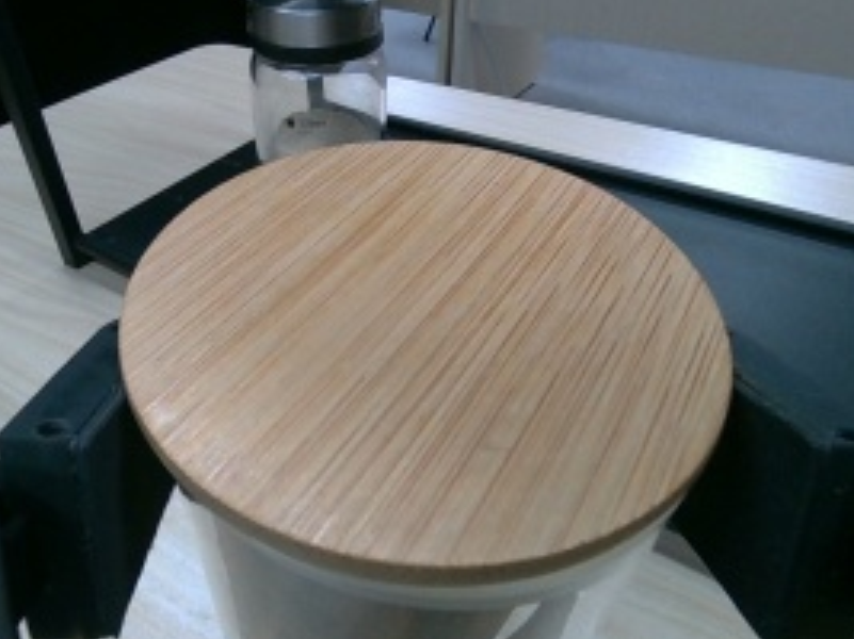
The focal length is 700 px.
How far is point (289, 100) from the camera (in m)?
0.28
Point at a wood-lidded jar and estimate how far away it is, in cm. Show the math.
Location: (427, 349)
Edge pixels: (135, 413), (724, 413)
Size in pixels = 724 - 135 = 589 px
Actual size ≈ 5.1 cm
Depth = focal length * actual size / size in pixels = 700 * 5.1 / 589 = 6.1 cm
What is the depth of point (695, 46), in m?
1.46
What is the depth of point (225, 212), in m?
0.08
